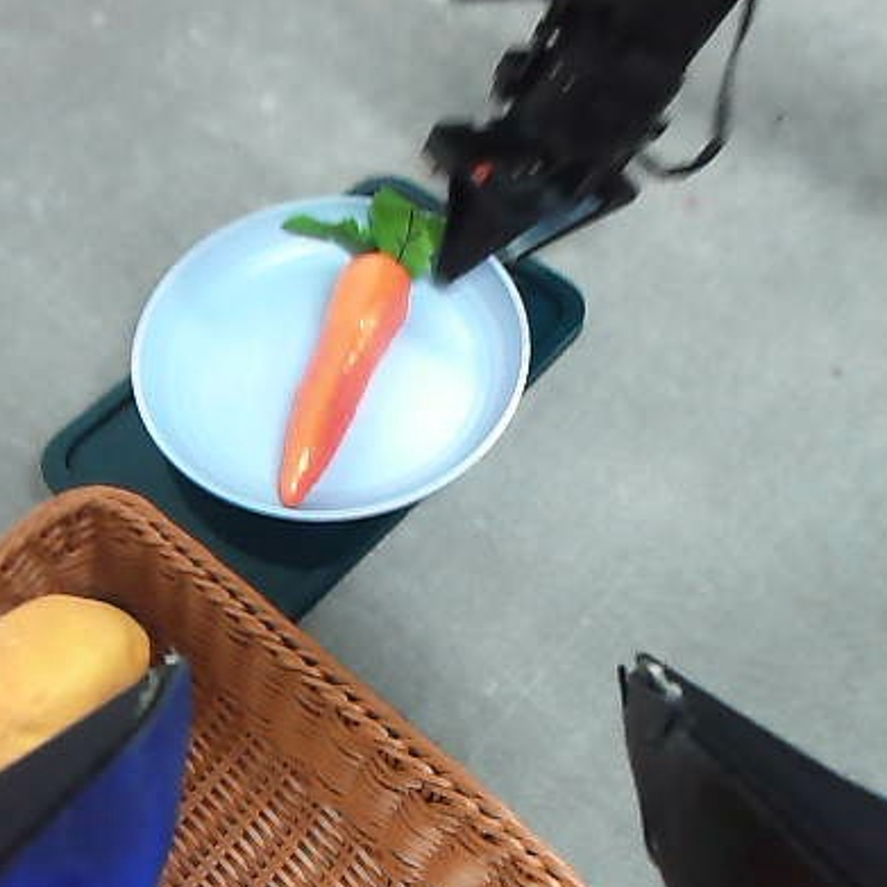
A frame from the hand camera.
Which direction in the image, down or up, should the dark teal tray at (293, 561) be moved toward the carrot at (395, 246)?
up
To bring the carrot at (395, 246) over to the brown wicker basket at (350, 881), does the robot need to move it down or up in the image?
down
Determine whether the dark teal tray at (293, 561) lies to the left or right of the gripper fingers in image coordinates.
left
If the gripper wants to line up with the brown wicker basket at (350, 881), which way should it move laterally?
left
